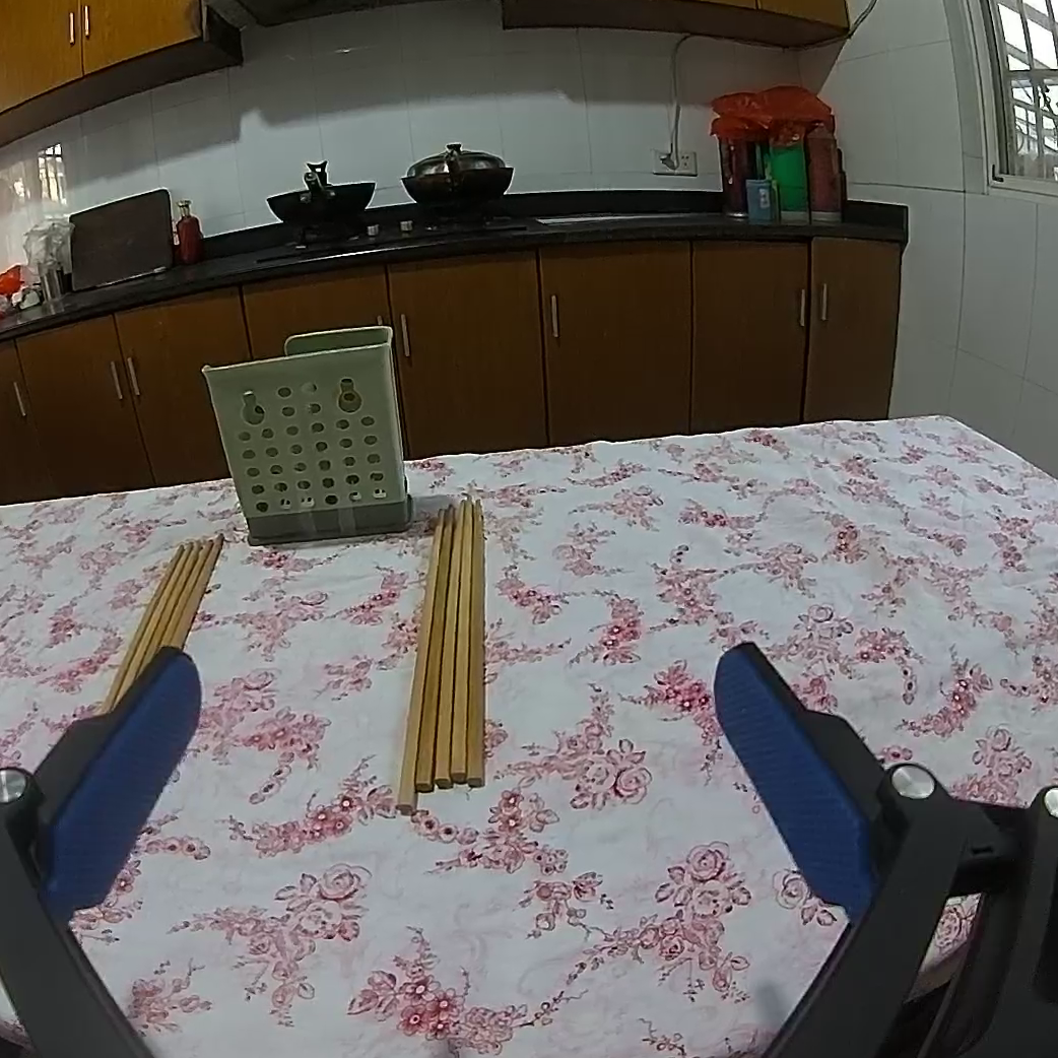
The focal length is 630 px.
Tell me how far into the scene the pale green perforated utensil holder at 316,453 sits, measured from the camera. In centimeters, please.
I'd say 43.1 centimeters.
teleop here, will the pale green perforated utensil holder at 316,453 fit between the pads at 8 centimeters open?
Nope.
